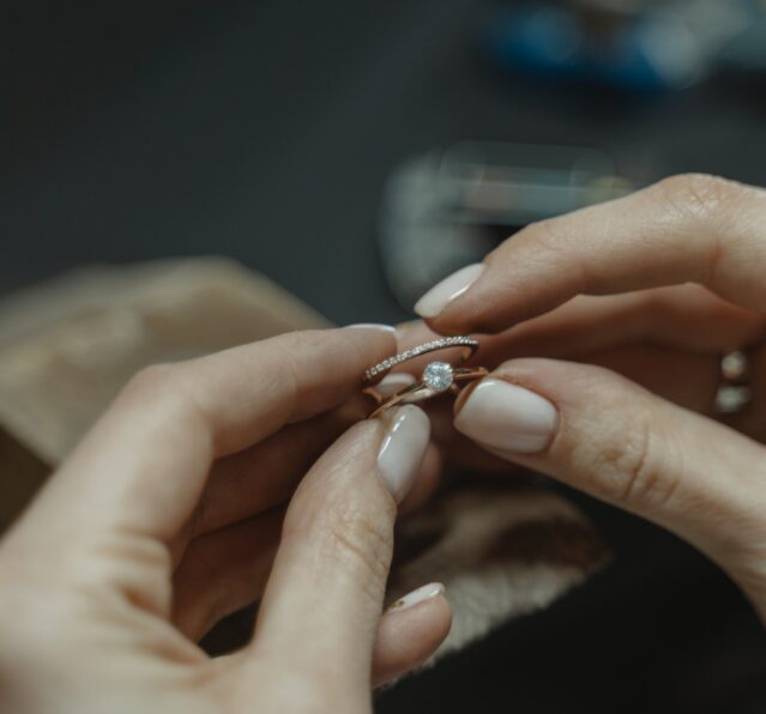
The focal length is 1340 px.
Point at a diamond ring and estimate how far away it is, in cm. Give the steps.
Position in the image: (429, 375)
Edges: (366, 393), (477, 348)
Size in the image = √((477 − 366)² + (393 − 348)²) = 120 px
Real size ≈ 1.9 cm
Distance from the camera = focal length × real size ÷ size in the image = 1340 × 1.9 ÷ 120 = 21.2 cm
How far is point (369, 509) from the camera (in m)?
0.19
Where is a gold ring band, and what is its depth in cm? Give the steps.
Position in the image: (426, 389)
Edges: (367, 417), (487, 369)
Size in the image = √((487 − 367)² + (417 − 369)²) = 129 px
Real size ≈ 2.0 cm
Distance from the camera = focal length × real size ÷ size in the image = 1340 × 2.0 ÷ 129 = 20.8 cm
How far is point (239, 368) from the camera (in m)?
0.19
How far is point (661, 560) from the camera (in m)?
0.27
